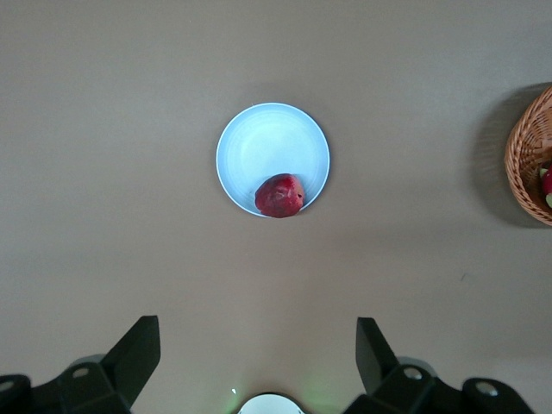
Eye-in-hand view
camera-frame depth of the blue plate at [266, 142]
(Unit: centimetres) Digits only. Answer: 59.4
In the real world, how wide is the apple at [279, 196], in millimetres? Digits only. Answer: 85
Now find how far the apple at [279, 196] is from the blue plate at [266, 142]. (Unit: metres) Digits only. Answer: 0.107
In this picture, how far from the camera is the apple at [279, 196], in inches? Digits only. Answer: 21.9
